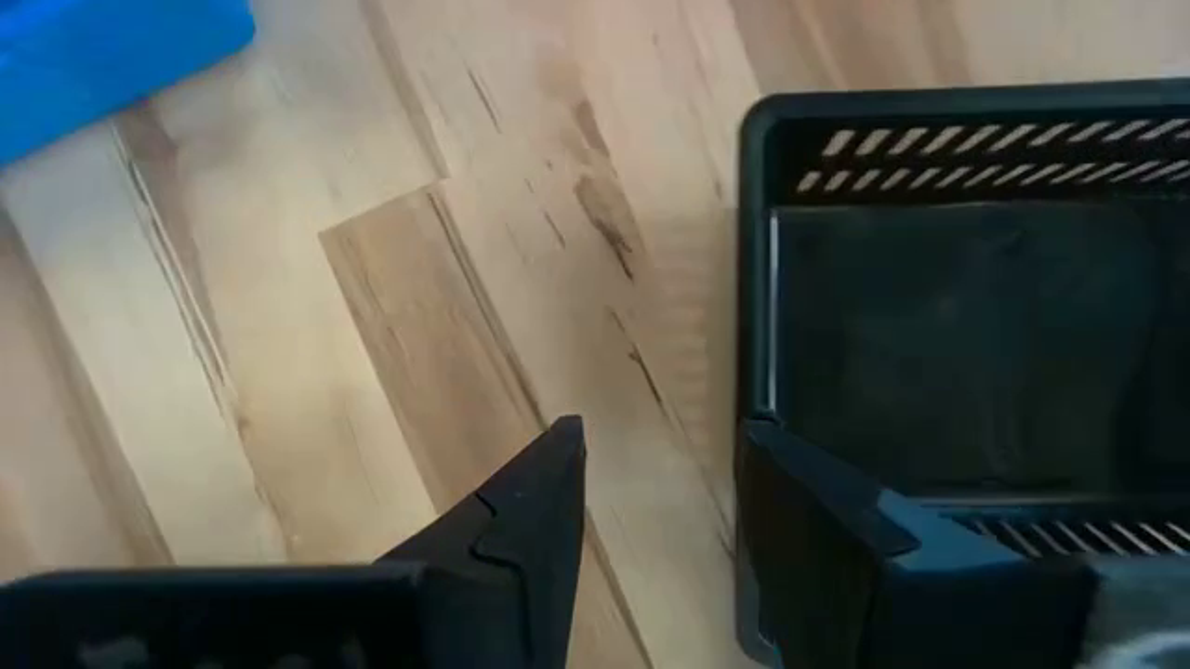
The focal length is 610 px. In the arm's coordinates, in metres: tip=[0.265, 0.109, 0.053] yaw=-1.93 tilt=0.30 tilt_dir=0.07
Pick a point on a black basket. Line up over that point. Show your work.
Black basket: pixel (965, 298)
Going straight down, the gripper lands at: (669, 386)
Gap right in the picture ≈ 0.079 m
Gap up in the picture ≈ 0.025 m
Picture right, in the arm's axes = (cos(yaw), sin(yaw)) = (cos(-1.93), sin(-1.93)) = (-0.352, -0.936)
Picture up, in the arm's axes = (-sin(yaw), cos(yaw)) = (0.936, -0.352)
Move = gap right · picture right + gap up · picture up = 0.079 · (-0.352, -0.936) + 0.025 · (0.936, -0.352) = (-0.004, -0.083) m
New position = tip + move = (0.265, 0.109) + (-0.004, -0.083) = (0.261, 0.026) m
Distance to move = √((-0.004)² + (-0.083)²) = 0.083 m
Lined up before moving (within 0.02 m)? 0.083 ≥ 0.02, so no
